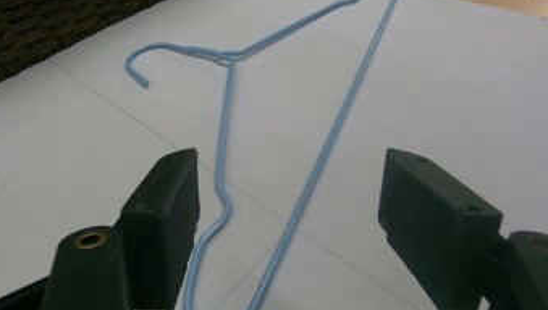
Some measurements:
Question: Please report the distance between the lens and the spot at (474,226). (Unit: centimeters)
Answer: 7.0 centimeters.

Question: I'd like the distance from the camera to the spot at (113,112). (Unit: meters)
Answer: 0.261 meters.

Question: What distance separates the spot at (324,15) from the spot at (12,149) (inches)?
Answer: 11.3 inches.

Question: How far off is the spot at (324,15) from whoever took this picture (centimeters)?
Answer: 34.2 centimeters.

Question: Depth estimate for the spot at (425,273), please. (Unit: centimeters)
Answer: 8.2 centimeters.

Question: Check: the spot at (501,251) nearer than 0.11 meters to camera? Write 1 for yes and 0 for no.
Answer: 1

